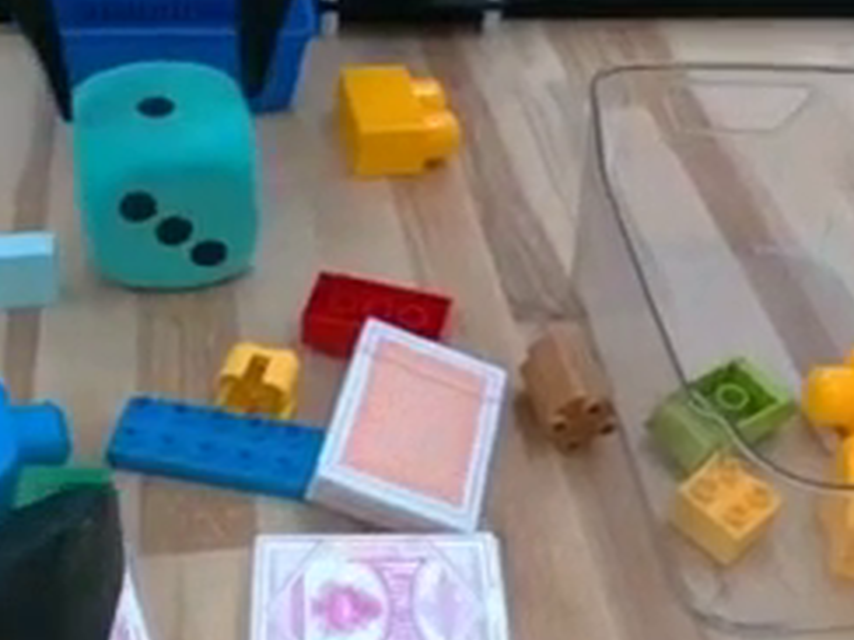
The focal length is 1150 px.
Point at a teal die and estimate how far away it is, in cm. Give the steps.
Position in the image: (162, 113)
Edge pixels: (156, 65), (178, 288)
Size in the image = √((178 - 156)² + (288 - 65)²) = 224 px
Physical size ≈ 10.4 cm
Distance = focal length · physical size / size in the image = 1150 · 10.4 / 224 = 53.4 cm
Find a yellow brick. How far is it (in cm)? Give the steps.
Position in the image: (722, 505)
Edge pixels: (690, 478), (758, 538)
Size in the image = √((758 - 690)² + (538 - 478)²) = 91 px
Physical size ≈ 3.2 cm
Distance = focal length · physical size / size in the image = 1150 · 3.2 / 91 = 40.4 cm
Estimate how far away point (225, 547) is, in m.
0.447
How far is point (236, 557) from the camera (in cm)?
44.4
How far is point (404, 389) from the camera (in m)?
0.478
